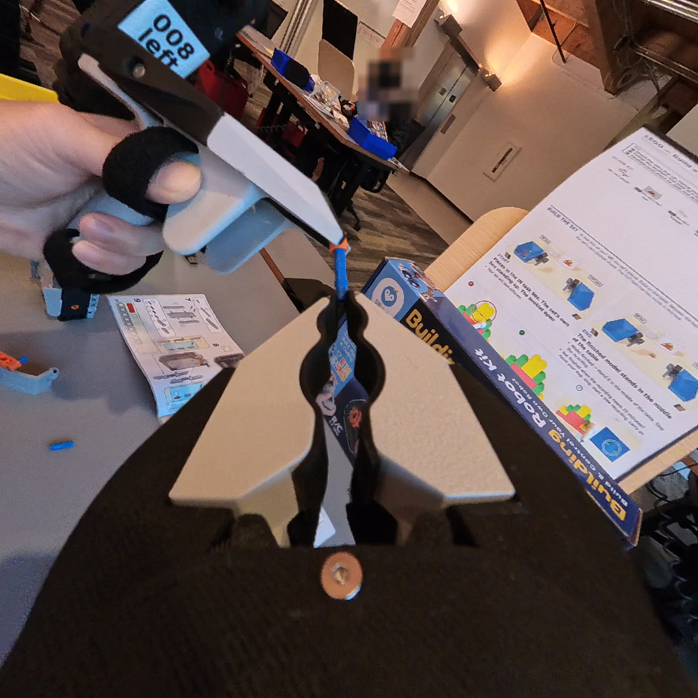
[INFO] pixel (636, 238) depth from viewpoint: 40.2 cm
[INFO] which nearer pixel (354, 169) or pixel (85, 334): pixel (85, 334)
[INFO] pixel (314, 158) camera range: 272.0 cm
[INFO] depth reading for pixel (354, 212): 328.0 cm
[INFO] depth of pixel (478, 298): 45.6 cm
